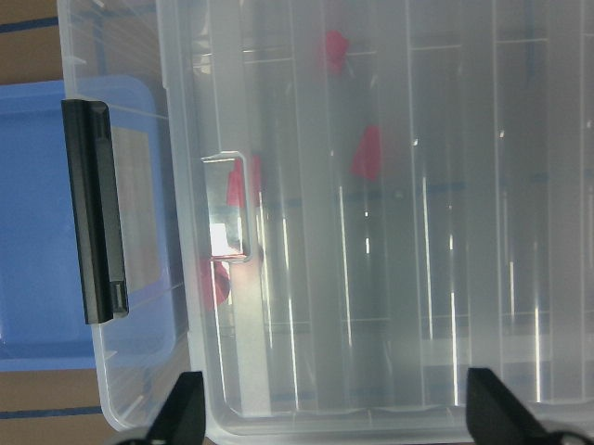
Depth reading at point (486, 426)? I need it in centimetres.

13.2

Let me know the depth of point (62, 187). I need it in centimetres.

51.2

So how far away from us is point (43, 303) in this picture? I need it in centimetres.

52.8

Give me the range from the camera to point (17, 304). I need it in centimetres.

53.0

What's the 3D distance point (43, 303) to point (486, 426)? I need it in centimetres.

54.5

What is the distance between the camera and point (116, 356)? I need it in centimetres.

36.4

Please give distance of point (62, 187) from point (17, 304). I need it in centimetres.

15.9

